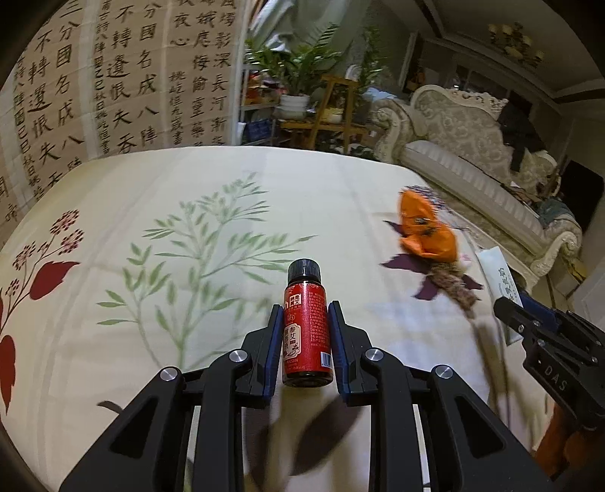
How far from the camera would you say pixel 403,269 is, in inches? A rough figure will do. About 9 inches from the camera.
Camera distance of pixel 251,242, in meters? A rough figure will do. That's 0.21 meters.
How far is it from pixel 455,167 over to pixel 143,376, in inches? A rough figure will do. I'd say 66 inches.
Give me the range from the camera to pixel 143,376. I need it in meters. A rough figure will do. I'd say 0.11 meters.
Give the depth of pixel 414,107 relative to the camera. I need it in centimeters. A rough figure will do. Around 171 centimeters.
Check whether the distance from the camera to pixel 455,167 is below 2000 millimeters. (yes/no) yes
